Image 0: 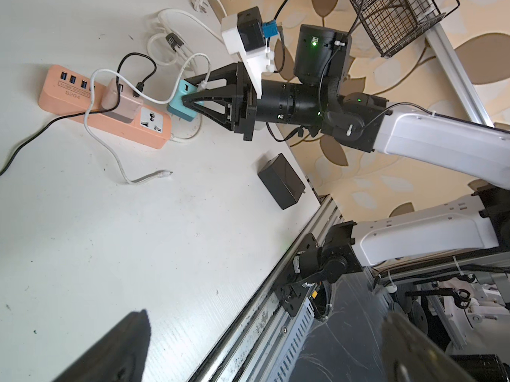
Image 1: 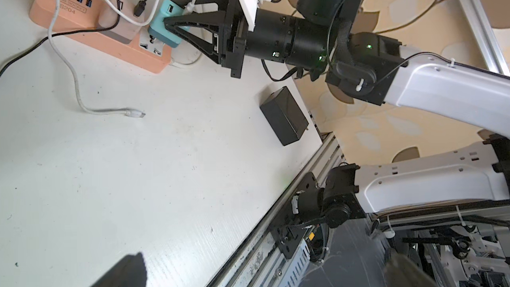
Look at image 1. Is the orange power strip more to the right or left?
left

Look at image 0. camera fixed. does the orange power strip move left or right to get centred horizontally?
right

